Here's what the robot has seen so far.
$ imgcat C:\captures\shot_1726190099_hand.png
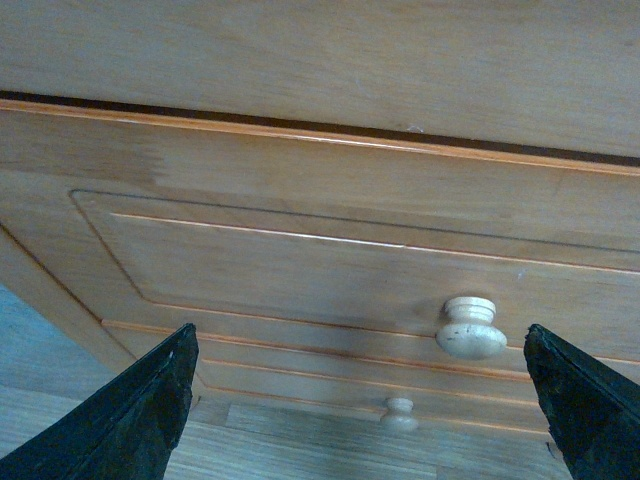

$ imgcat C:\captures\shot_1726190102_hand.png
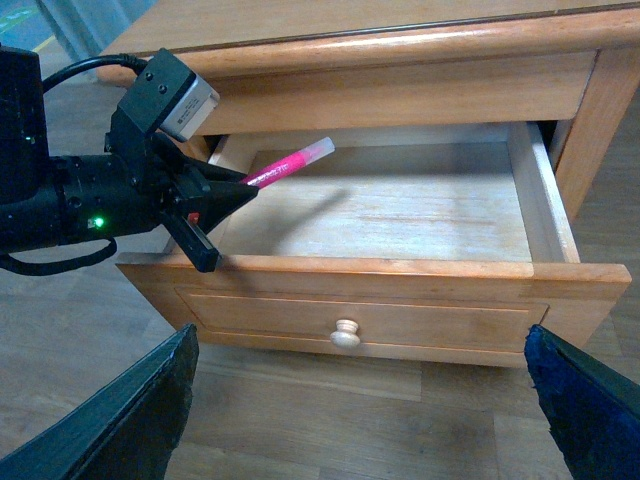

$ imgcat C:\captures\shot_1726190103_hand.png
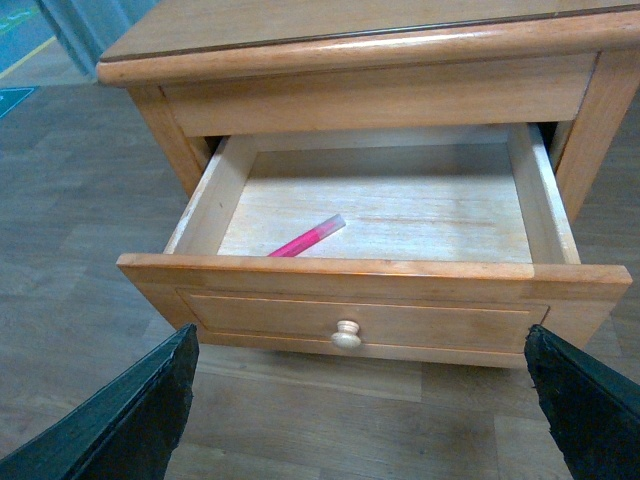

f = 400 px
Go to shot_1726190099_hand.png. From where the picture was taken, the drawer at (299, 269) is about 14.8 cm away.
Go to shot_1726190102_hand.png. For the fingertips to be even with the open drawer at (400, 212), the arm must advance 32.7 cm.
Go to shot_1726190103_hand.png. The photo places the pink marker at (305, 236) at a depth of 43.5 cm.
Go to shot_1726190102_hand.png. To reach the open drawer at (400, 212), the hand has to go right.
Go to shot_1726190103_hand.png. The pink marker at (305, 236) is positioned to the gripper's left.
